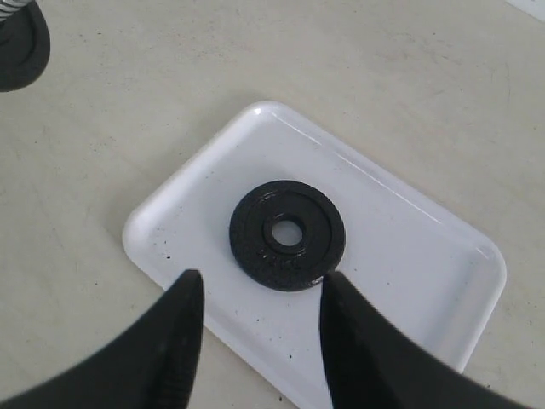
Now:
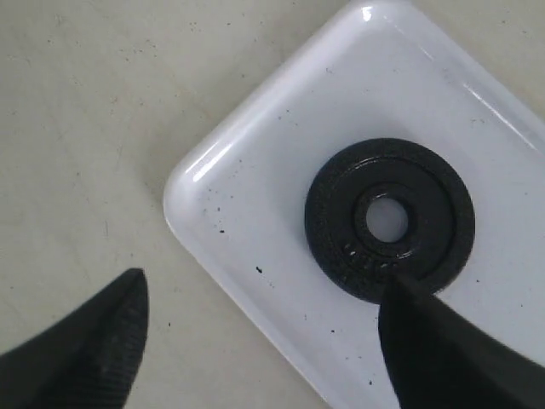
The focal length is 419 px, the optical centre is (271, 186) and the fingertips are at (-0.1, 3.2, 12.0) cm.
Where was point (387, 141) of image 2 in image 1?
[280, 182]
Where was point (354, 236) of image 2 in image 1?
[265, 244]
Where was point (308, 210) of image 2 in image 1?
[231, 233]
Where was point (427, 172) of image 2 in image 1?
[308, 198]
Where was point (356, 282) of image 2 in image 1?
[269, 276]
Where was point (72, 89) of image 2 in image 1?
[52, 172]
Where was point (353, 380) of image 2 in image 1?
[279, 356]
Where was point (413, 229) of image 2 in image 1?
[304, 235]
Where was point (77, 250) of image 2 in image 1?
[51, 285]
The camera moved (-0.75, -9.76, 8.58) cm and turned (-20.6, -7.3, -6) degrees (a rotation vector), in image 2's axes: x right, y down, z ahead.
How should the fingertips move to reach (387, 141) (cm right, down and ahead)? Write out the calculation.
Match in image 1: (280, 182)
Lens distortion: small
With the camera's turn undone = (280, 182) rotated by (20.6, 7.3, 6) degrees = (346, 27)
Disparity in y = 27 - 141 = -114 px
Pixels from centre = 27 - 186 = -159 px
Depth = (focal length * move down - pixels from centre * move ahead) / disparity = (419 * (-9.76) - (-159) * 8.58) / (-114) = (-4089.44 - (-1364.22)) / (-114) = -2725.22 / (-114) = 23.9 cm
Right of the camera = (x - centre x) * depth / focal length = (387 - 271) * 23.9 / 419 = 6.6 cm
Down from the camera = (y - centre y) * depth / focal length = (141 - 186) * 23.9 / 419 = -2.6 cm
Offset = (right, down, depth) - fingertips = (6.6, -2.6, 23.9) - (-0.1, 3.2, 12.0) = (6.7, -5.8, 11.9) cm
Would closing now pinch that exact spot? no
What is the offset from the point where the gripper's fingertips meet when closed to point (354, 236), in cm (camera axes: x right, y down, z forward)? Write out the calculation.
Match in image 1: (265, 244)
Lens distortion: small
With the camera's turn undone = (265, 244) rotated by (20.6, 7.3, 6) degrees = (321, 93)
Disparity in y = 93 - 236 = -143 px
Pixels from centre = 93 - 186 = -93 px
Depth = (focal length * move down - pixels from centre * move ahead) / disparity = (419 * (-9.76) - (-93) * 8.58) / (-143) = (-4089.44 - (-797.94)) / (-143) = -3291.5 / (-143) = 23.0 cm
Right of the camera = (x - centre x) * depth / focal length = (354 - 271) * 23.0 / 419 = 4.6 cm
Down from the camera = (y - centre y) * depth / focal length = (236 - 186) * 23.0 / 419 = 2.7 cm
Offset = (right, down, depth) - fingertips = (4.6, 2.7, 23.0) - (-0.1, 3.2, 12.0) = (4.7, -0.5, 11.0) cm
Would closing now pinch that exact spot? no
